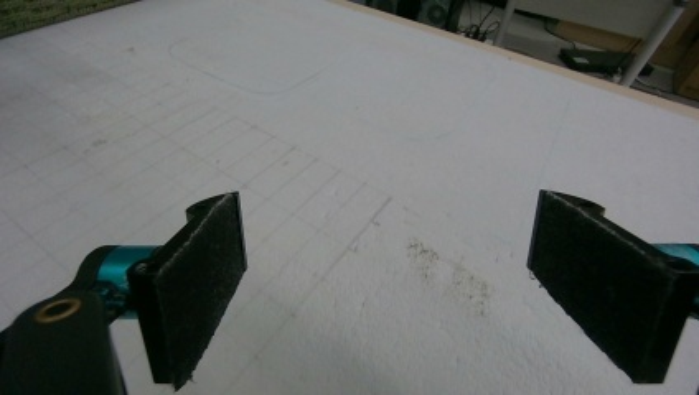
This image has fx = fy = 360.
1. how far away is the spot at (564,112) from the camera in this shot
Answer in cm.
The spot at (564,112) sits about 31.0 cm away.
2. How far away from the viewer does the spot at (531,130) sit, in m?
Approximately 0.286 m.
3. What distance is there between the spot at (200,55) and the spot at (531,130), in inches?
Around 11.9 in.
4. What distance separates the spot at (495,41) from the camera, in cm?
Around 174.0 cm.
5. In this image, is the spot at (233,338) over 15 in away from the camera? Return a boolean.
False
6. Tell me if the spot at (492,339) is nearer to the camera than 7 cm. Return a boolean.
False
